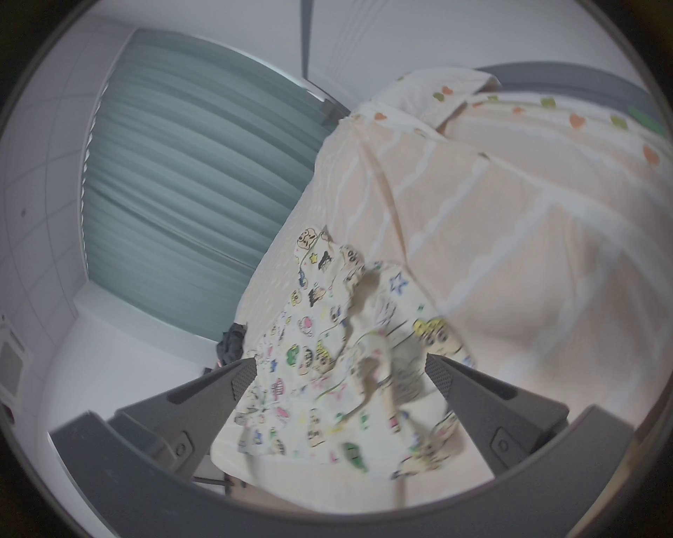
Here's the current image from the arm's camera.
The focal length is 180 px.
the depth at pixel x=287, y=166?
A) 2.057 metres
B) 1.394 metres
B) 1.394 metres
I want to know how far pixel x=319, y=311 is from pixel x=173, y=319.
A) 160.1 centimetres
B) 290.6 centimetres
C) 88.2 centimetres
B) 290.6 centimetres
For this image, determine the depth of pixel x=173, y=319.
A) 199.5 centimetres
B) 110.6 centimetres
A) 199.5 centimetres
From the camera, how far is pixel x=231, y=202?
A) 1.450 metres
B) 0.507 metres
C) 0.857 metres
A) 1.450 metres
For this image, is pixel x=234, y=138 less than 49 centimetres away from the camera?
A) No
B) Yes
A) No
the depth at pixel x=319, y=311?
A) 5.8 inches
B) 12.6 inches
B) 12.6 inches
